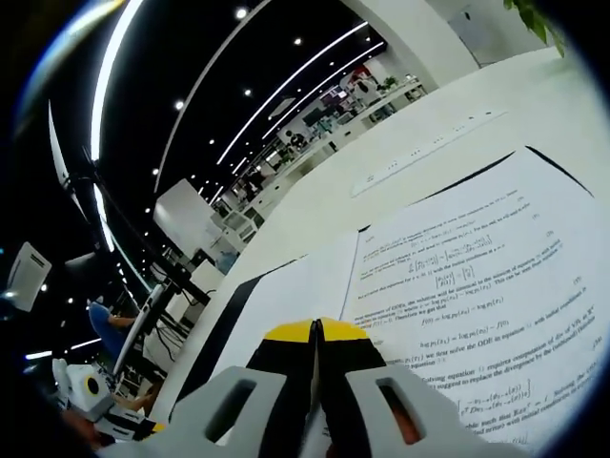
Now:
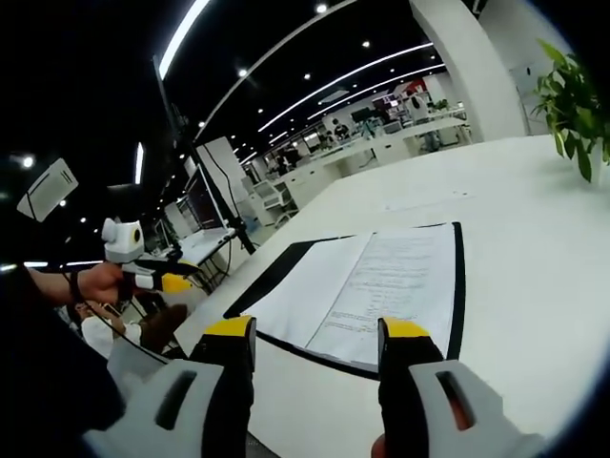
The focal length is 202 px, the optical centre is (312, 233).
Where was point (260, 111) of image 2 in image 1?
[212, 142]
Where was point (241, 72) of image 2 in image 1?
[178, 105]
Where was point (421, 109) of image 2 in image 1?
[370, 91]
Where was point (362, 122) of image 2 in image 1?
[316, 124]
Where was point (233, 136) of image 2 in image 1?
[193, 177]
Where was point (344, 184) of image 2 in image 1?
[305, 182]
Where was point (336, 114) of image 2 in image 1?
[289, 125]
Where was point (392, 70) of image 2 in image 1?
[331, 63]
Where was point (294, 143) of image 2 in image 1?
[258, 167]
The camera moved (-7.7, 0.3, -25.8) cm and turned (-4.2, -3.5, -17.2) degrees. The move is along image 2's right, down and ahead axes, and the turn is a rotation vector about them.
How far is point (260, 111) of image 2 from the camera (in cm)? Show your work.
In image 1: (212, 142)
Lens distortion: too large to triangulate
Depth by eye ≈ 446.1 cm
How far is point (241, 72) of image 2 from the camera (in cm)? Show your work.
In image 1: (178, 105)
Lens distortion: too large to triangulate
Depth by eye ≈ 221.4 cm
